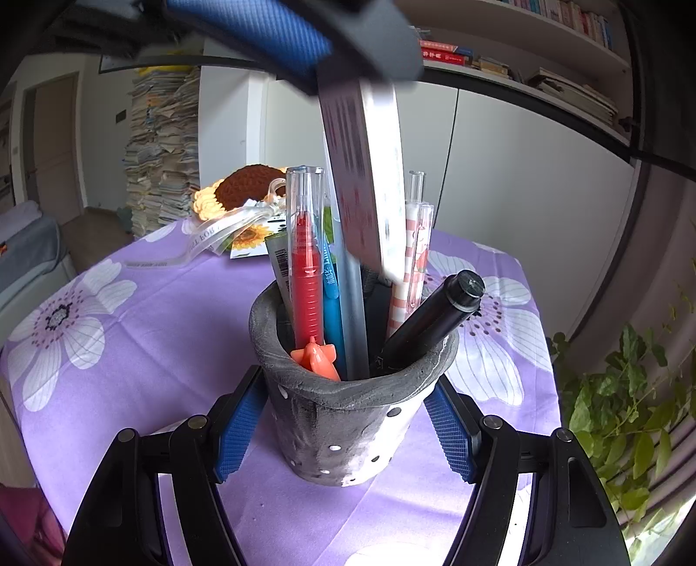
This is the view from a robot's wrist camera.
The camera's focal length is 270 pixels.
Between pixel x=338, y=519 and the pen holder at x=348, y=418, the one that lies farther from the camera is pixel x=338, y=519.
The vector from the pen holder at x=348, y=418 to pixel x=204, y=159 has a length of 93.1 centimetres.
Along the camera's viewing axis, pixel x=442, y=416 is 8.7 centimetres out.
Measured from the camera, pixel x=284, y=124 is 63.0 centimetres away.
From the lens, pixel x=334, y=466 is about 9.6 centimetres away.
Pixel x=316, y=256 is at a depth of 8.3 centimetres.
The distance separating pixel x=284, y=124 and pixel x=316, y=256 is roughly 74.5 centimetres.
